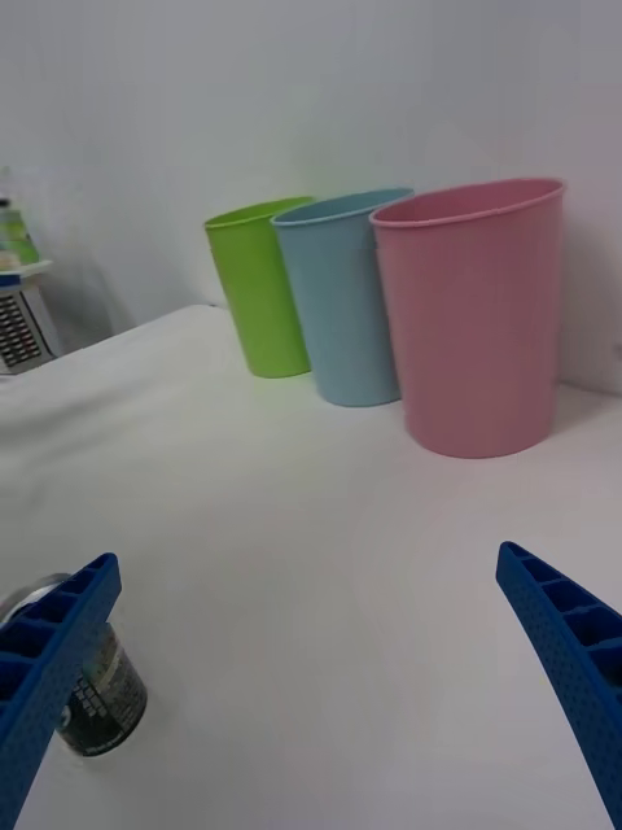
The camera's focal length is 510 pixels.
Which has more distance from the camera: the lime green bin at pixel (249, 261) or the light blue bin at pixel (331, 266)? In terms of distance to the camera, between the light blue bin at pixel (331, 266) and the lime green bin at pixel (249, 261) the larger belongs to the lime green bin.
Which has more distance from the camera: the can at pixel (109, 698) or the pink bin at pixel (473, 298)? In terms of distance to the camera, between the pink bin at pixel (473, 298) and the can at pixel (109, 698) the larger belongs to the pink bin.
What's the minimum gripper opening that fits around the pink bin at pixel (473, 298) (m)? The width of the pink bin at pixel (473, 298) is 0.146 m.
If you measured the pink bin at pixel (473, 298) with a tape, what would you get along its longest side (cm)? The true length of the pink bin at pixel (473, 298), not its pixel size, is 26.3 cm.
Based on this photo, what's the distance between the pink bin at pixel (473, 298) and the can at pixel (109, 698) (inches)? A straight line from the pink bin at pixel (473, 298) to the can at pixel (109, 698) would be 14.8 in long.
